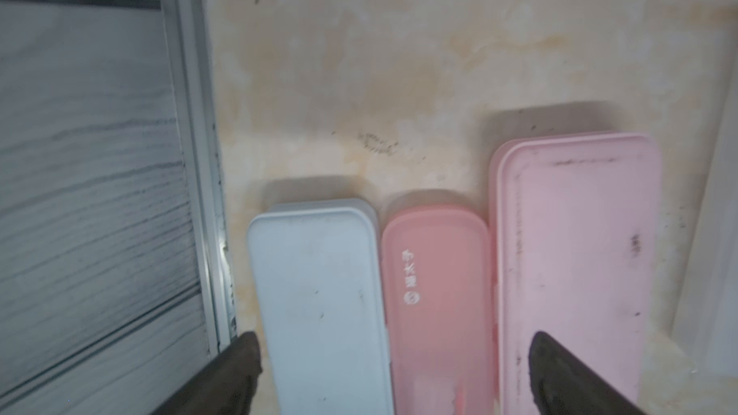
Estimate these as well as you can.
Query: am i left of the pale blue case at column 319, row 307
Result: No.
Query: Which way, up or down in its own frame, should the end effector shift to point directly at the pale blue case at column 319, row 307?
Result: Down.
